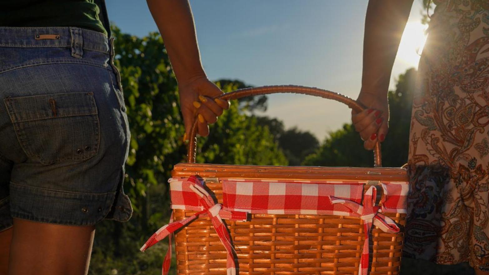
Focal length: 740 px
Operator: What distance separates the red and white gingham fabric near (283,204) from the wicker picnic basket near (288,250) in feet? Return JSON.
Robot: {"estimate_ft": 0.3}
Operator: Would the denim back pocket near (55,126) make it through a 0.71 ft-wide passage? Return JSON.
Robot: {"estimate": true}
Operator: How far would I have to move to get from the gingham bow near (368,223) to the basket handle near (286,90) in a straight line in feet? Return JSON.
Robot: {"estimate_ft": 1.0}
